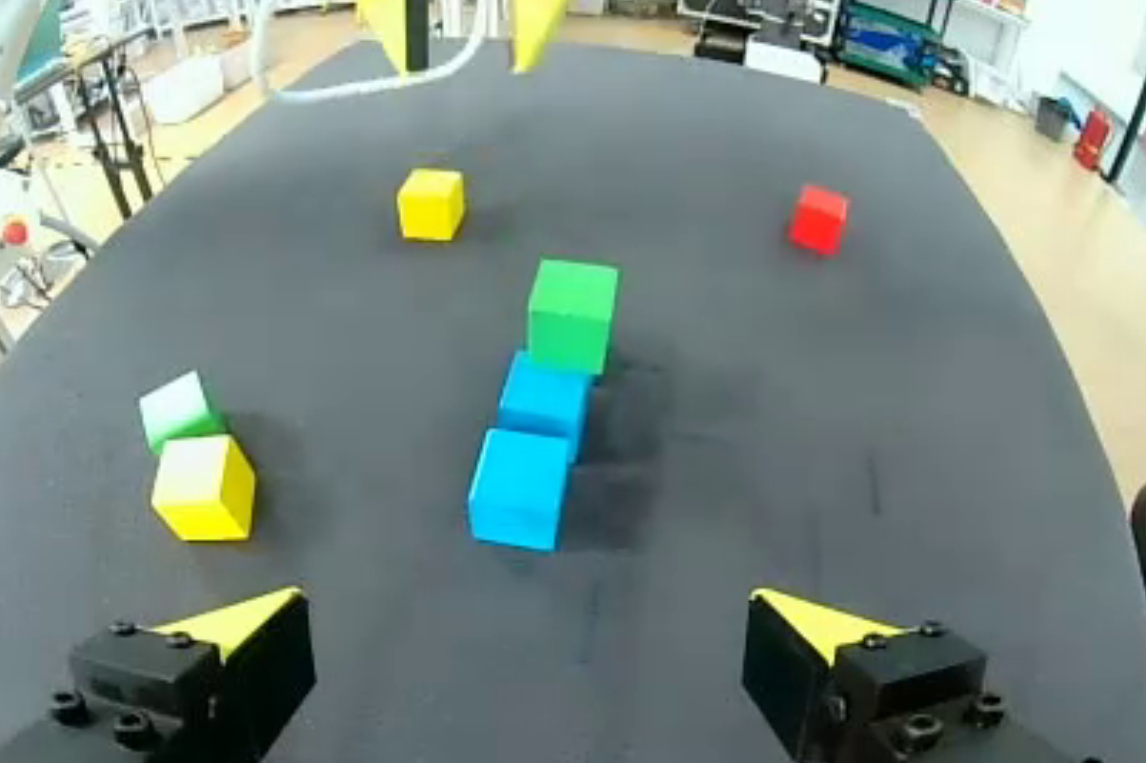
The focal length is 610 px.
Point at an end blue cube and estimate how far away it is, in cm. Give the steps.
Pixel: (521, 472)
Opposite edges: (509, 543), (526, 436)
Apparent span = sqrt((526 - 509)^2 + (543 - 436)^2) = 108 px
Actual span ≈ 3.8 cm
Depth = focal length * actual span / apparent span = 610 * 3.8 / 108 = 21.5 cm
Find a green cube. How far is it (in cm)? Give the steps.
Pixel: (573, 292)
Opposite edges: (562, 370), (577, 265)
Apparent span = sqrt((577 - 562)^2 + (370 - 265)^2) = 106 px
Actual span ≈ 4.0 cm
Depth = focal length * actual span / apparent span = 610 * 4.0 / 106 = 23.0 cm
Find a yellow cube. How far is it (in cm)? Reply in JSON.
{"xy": [204, 492], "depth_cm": 18.8}
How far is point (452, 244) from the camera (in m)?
0.34
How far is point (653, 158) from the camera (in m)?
0.42
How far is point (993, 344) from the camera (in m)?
0.30
